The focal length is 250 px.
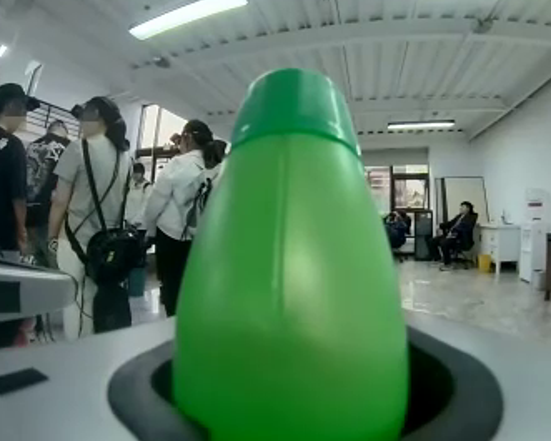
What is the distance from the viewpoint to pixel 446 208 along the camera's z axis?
14.568 feet

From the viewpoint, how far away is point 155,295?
288.9 centimetres

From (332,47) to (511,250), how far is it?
4.212 m

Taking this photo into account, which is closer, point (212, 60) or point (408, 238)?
point (212, 60)

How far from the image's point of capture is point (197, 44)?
247.6 cm

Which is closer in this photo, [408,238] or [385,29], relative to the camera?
[385,29]

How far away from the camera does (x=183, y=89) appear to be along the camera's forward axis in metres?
3.676

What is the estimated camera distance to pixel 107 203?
1.074m

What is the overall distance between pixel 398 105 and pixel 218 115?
11.420 feet

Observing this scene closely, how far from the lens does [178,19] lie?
166.5cm

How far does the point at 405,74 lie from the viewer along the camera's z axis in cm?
279.3

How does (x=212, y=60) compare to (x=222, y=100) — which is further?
(x=222, y=100)

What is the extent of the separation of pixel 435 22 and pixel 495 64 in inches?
54.74

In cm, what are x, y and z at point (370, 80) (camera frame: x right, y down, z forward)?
(136.5, -200.5, 309.8)

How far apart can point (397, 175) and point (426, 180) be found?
0.631 m

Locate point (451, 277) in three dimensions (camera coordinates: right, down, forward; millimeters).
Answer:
(2743, 978, 3424)

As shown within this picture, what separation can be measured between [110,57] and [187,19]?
178.8 centimetres

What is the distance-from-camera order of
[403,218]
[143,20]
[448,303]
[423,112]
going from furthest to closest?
1. [403,218]
2. [423,112]
3. [448,303]
4. [143,20]

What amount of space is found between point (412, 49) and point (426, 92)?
1.257 meters

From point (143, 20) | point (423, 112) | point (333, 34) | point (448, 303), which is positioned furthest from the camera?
point (423, 112)

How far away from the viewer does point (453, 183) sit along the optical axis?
4341 mm

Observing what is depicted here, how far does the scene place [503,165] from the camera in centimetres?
340.9

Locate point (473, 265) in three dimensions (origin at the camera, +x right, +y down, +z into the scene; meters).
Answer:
(3.641, 0.959, 3.892)
